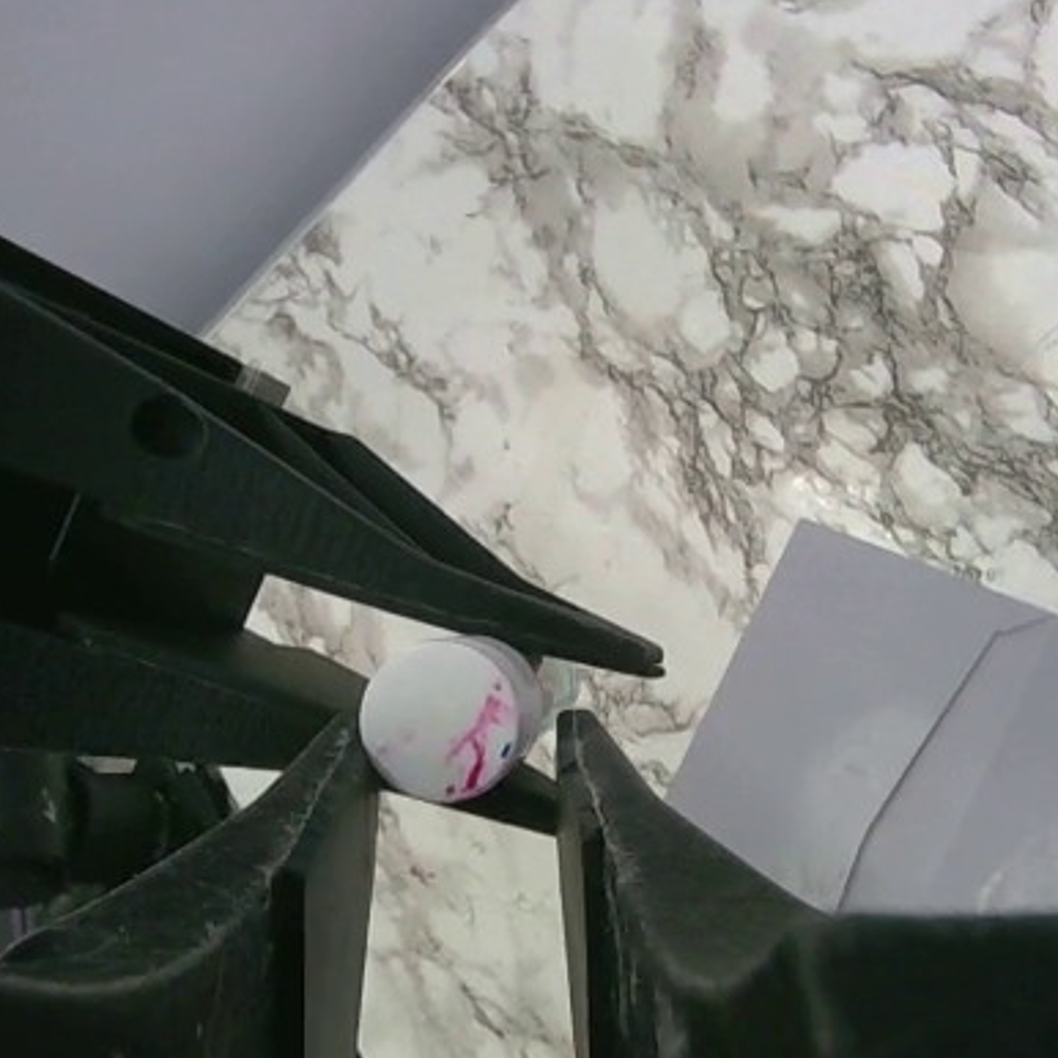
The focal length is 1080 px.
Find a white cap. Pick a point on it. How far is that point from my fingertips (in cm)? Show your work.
Where the fingertips would meet: pixel (475, 730), depth ≈ 14.9 cm
White cap: pixel (450, 711), depth ≈ 13.4 cm
Forward = object depth - fingertip depth = 13.4 - 14.9 = -1.5 cm
Right of the fingertips ≈ -0.3 cm
Down from the fingertips ≈ -0.4 cm
Total distance = √(forward² + right² + down²) = √((-1.5)² + (-0.3)² + (-0.4)²) = 1.6 cm
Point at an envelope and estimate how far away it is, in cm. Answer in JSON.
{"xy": [897, 744], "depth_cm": 42.8}
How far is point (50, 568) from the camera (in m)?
0.16
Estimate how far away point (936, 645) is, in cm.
43.1
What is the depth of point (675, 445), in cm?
50.8
